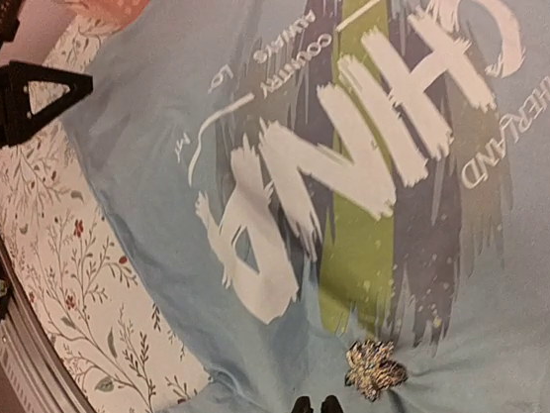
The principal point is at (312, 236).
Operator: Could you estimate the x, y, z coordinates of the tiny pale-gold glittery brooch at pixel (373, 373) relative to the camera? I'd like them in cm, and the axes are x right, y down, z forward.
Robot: (3.7, 8.4, 19.2)
